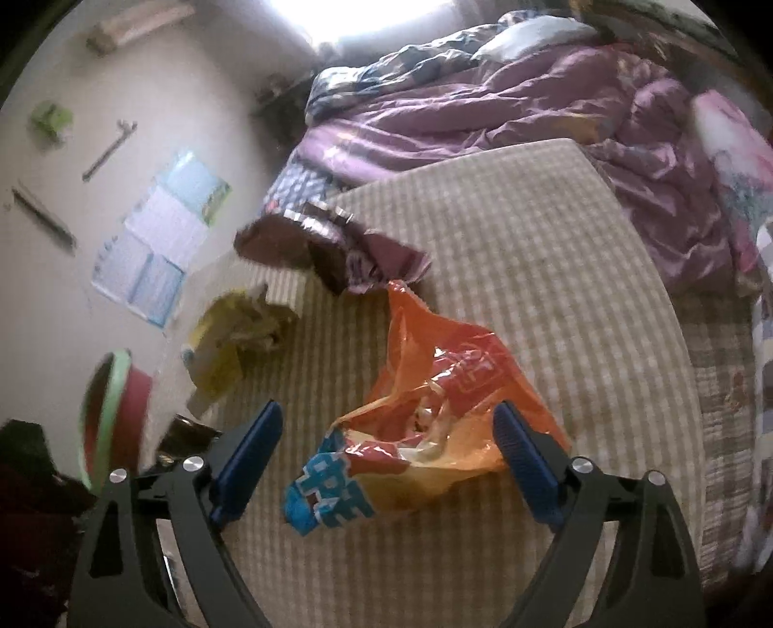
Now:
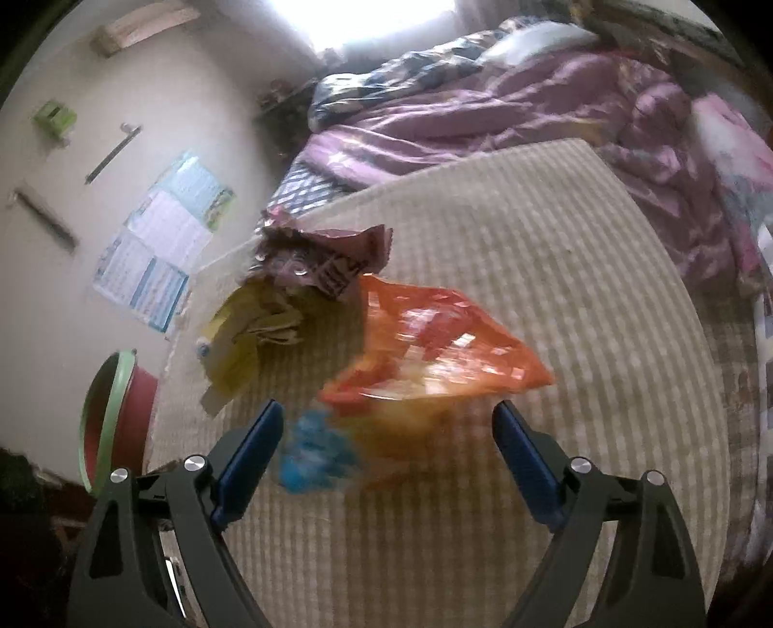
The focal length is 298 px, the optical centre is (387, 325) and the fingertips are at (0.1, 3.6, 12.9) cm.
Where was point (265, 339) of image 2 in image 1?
[245, 346]
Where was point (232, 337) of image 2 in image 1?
[216, 343]
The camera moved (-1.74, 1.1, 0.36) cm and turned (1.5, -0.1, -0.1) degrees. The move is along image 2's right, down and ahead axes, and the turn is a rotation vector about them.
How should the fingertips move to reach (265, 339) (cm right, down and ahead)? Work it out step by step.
In image 1: (245, 346)
Lens distortion: too large to triangulate
Depth: about 21.5 cm
Right of the camera: about -9.3 cm
Down from the camera: about 1.0 cm
Offset = (right, down, depth) - fingertips = (-9.3, 1.0, 21.5) - (0.1, 3.6, 12.9) = (-9.4, -2.6, 8.6) cm
Between the fingers? no
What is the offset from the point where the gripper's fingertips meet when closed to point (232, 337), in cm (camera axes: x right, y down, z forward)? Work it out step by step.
In image 1: (216, 343)
Lens distortion: too large to triangulate
Depth: about 20.7 cm
Right of the camera: about -12.0 cm
Down from the camera: about 0.9 cm
Offset = (right, down, depth) - fingertips = (-12.0, 0.9, 20.7) - (0.1, 3.6, 12.9) = (-12.1, -2.7, 7.8) cm
Between the fingers? no
